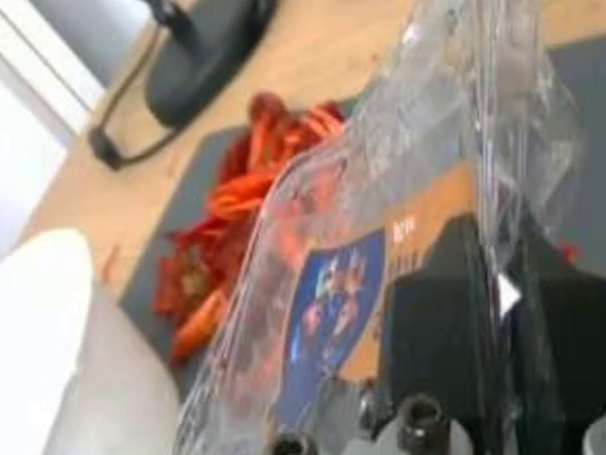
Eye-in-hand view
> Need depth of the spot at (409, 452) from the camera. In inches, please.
3.4
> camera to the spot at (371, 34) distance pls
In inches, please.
20.9
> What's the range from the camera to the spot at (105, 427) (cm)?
37.1
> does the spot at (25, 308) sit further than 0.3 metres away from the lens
Yes
